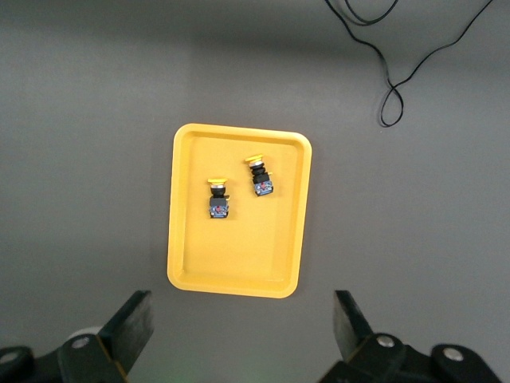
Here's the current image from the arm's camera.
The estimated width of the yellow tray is ten inches.
